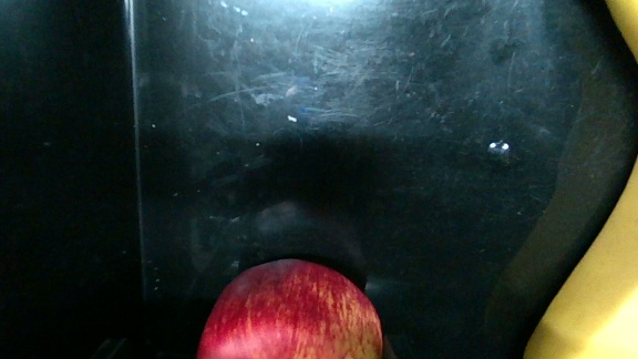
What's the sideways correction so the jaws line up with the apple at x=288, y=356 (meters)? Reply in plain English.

Looks like 0.011 meters right.

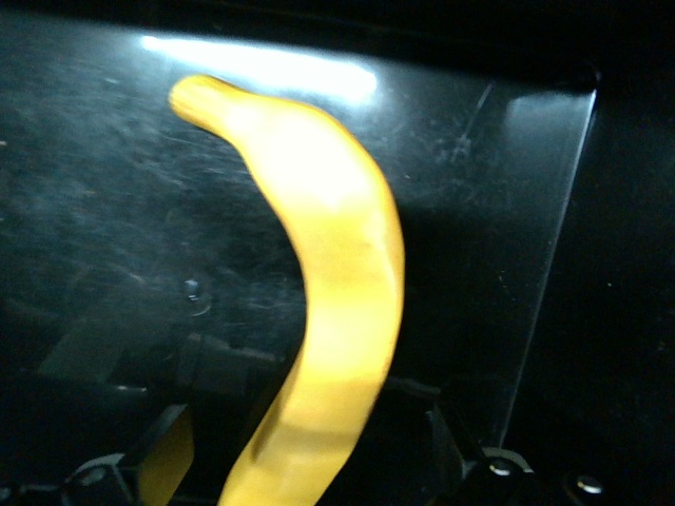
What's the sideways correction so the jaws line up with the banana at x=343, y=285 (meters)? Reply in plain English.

Looks like 0.011 meters right.

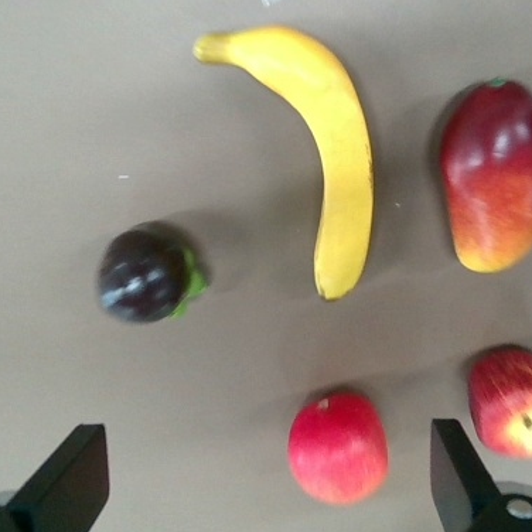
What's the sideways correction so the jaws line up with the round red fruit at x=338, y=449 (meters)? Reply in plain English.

Looks like 0.032 meters right.

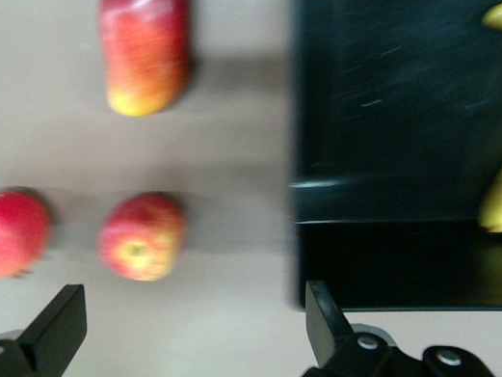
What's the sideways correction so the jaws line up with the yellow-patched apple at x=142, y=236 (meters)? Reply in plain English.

Looks like 0.056 meters left.

